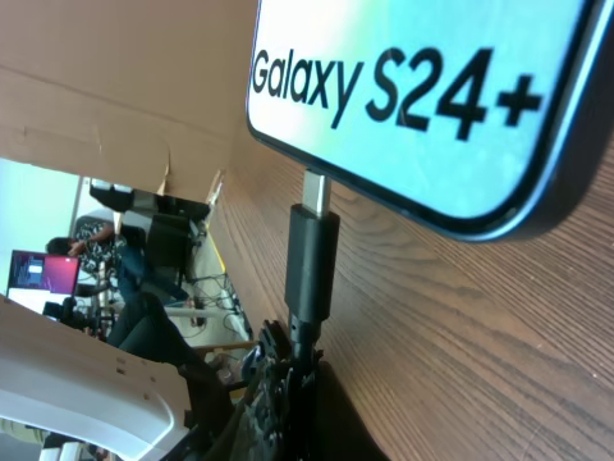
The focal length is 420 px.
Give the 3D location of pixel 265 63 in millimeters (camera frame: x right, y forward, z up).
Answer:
(-8, 81, 33)

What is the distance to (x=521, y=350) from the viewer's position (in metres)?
0.26

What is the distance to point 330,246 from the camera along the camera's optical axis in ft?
0.28

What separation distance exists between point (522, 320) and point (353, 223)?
20.6cm

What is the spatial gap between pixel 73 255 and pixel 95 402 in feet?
11.73

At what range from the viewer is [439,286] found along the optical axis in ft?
1.07

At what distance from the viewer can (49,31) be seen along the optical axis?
0.66 metres

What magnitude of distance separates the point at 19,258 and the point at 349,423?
9.656ft

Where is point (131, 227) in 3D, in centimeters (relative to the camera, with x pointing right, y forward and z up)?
(-150.6, 354.9, 2.8)

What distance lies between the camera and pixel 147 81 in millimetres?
738

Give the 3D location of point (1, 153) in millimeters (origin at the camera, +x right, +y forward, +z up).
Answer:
(-513, 691, 130)

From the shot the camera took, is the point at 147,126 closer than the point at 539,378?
No

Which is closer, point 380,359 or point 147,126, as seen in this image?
point 380,359

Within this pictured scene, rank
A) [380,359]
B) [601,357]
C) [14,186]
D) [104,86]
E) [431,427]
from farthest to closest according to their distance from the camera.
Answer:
1. [14,186]
2. [104,86]
3. [380,359]
4. [431,427]
5. [601,357]

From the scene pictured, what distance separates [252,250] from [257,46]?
584mm

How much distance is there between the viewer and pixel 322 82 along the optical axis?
0.206 ft

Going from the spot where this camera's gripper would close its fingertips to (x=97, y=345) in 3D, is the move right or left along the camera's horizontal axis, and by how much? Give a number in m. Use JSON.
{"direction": "left", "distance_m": 0.153}

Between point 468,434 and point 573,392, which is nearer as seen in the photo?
point 573,392

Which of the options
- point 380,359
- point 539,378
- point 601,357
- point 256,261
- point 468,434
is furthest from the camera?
point 256,261

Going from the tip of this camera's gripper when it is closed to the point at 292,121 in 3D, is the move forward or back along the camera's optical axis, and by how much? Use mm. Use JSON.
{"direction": "back", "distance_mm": 23}

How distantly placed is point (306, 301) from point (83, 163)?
2.583 feet

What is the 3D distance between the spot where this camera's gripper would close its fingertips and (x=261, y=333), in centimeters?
45.6

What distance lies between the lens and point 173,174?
0.82 metres

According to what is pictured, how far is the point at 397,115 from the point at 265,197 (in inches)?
24.10

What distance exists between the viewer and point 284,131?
0.242 ft

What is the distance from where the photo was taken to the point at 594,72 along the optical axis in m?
0.03

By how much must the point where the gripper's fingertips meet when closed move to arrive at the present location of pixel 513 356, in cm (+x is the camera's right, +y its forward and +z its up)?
(13.3, 17.0, -4.6)
